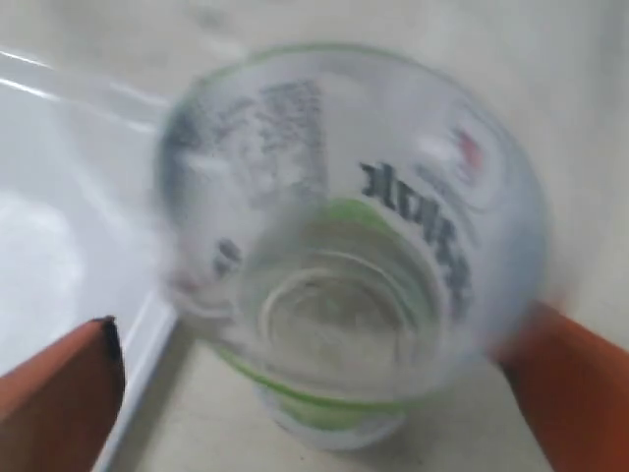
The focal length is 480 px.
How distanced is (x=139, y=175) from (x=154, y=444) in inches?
4.92

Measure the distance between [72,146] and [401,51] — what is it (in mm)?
188

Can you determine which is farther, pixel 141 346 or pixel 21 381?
pixel 141 346

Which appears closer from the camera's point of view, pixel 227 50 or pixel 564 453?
pixel 564 453

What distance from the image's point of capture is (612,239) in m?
0.227

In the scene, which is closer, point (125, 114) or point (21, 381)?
point (21, 381)

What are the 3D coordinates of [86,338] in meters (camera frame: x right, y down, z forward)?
(-0.042, 0.023, 0.090)

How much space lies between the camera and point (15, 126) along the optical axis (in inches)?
10.20

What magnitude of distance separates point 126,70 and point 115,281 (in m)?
0.125

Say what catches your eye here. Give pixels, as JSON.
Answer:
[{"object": "bottle", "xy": [343, 245]}]

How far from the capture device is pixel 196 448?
0.191 metres

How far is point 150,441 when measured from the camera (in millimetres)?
192

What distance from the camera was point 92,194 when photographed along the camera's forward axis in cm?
24.1

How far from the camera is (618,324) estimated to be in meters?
0.210

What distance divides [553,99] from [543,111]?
10mm

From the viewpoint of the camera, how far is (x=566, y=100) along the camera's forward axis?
26.3 cm

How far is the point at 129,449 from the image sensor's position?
19.1 cm

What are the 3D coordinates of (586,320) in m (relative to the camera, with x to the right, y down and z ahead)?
(0.118, 0.045, 0.211)
